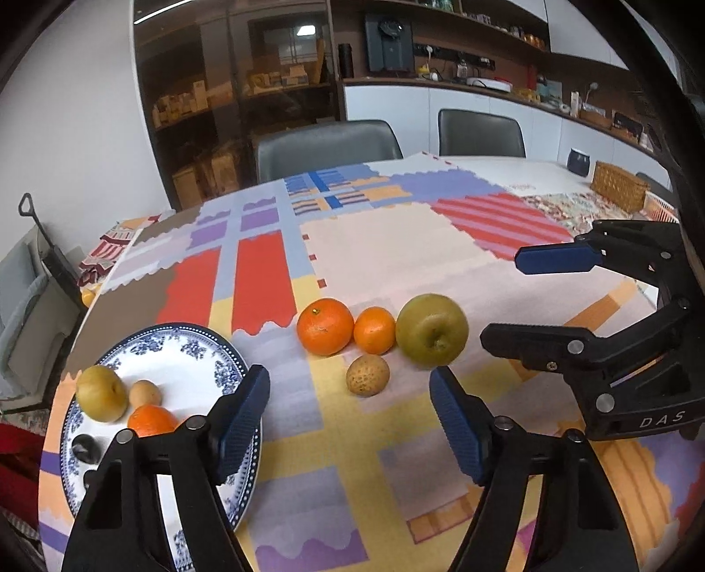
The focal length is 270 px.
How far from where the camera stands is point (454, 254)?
0.913ft

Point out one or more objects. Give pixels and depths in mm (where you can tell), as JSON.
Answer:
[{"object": "wicker basket", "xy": [619, 185]}, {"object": "blue-and-white plate", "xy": [185, 352], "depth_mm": 194}, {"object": "yellow-green pear", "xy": [432, 330], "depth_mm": 156}, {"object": "small tan fruit", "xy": [144, 394], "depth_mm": 147}, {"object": "dark fruit", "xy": [86, 448]}, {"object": "dark jar", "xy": [578, 162]}]

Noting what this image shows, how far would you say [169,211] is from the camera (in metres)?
0.950

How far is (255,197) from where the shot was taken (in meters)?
0.474

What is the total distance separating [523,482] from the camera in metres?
0.045

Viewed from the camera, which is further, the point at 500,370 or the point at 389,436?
the point at 500,370

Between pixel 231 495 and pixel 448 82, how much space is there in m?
1.837

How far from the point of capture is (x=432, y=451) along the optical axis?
0.136 metres

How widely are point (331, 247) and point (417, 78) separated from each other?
1485mm

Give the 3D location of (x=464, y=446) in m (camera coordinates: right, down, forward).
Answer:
(0.036, 0.047, 0.071)

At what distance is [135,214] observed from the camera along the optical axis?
3.811 ft

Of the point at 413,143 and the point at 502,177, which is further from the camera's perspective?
the point at 413,143

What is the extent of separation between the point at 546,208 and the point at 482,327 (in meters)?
0.355

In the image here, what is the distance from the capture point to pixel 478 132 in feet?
2.406

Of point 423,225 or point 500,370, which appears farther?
point 423,225

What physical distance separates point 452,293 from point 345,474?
0.574 feet

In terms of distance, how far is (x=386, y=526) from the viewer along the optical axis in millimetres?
105

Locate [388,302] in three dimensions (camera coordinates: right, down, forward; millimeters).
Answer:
(34, 2, 232)
